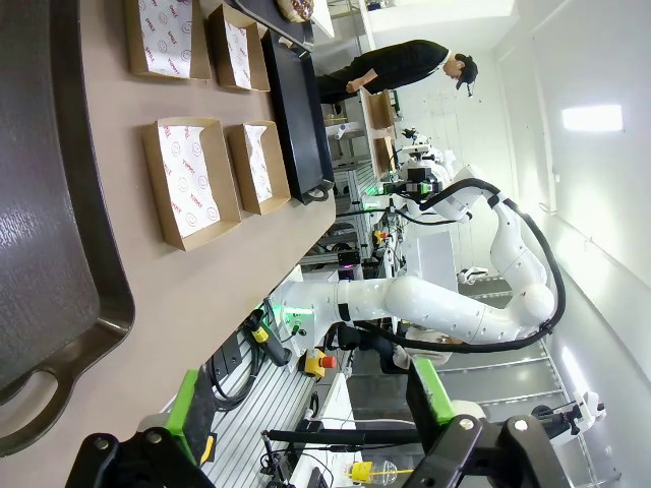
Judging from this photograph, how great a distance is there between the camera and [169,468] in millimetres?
79

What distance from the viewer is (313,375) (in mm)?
1114

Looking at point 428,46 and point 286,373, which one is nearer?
point 286,373

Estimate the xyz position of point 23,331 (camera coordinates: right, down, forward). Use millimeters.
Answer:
(-221, 60, 207)

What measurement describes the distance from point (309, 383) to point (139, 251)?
898mm

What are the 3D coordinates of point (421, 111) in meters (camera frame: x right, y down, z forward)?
(1.356, -1.859, 4.544)

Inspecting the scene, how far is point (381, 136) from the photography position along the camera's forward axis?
7.998ft

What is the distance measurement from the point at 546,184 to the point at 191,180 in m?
4.20

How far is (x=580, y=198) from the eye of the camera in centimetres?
289.1

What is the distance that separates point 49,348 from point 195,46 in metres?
0.44

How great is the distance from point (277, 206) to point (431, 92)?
15.003 ft

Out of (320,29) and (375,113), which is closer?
(320,29)

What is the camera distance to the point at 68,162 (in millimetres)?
256

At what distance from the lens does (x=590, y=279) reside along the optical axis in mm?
2810

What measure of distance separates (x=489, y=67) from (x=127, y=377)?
203.20 inches

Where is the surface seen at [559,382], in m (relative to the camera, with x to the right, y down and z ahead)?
(2.743, 1.505, 3.396)

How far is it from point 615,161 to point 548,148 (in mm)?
1290

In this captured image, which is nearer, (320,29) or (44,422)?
(44,422)

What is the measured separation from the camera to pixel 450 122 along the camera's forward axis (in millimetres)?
4468

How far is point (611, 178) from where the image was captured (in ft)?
7.48

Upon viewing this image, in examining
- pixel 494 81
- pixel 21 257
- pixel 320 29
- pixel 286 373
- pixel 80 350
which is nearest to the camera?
pixel 21 257

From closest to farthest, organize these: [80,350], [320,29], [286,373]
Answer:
[80,350]
[286,373]
[320,29]

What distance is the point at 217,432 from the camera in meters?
0.64
